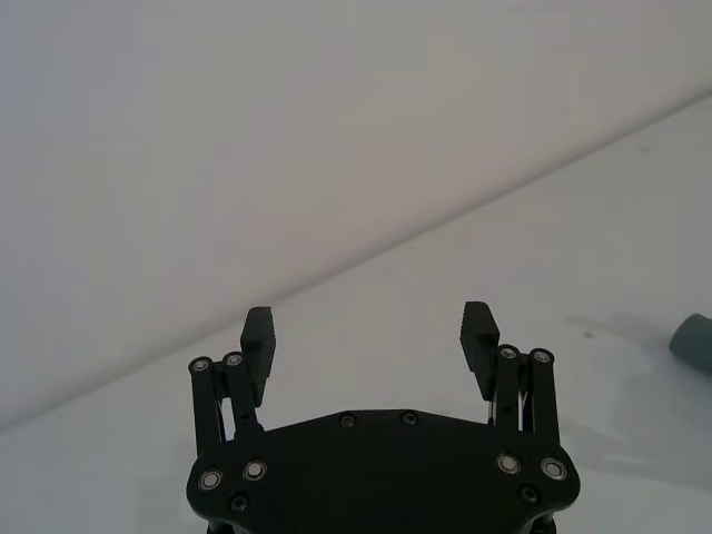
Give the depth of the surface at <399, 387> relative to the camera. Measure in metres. 0.29 m
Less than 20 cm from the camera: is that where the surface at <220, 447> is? yes
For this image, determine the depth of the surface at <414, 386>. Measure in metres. 0.29 m
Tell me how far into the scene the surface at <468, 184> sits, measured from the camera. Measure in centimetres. 45 cm
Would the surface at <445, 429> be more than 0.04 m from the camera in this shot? yes
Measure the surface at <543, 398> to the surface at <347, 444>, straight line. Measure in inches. 2 in
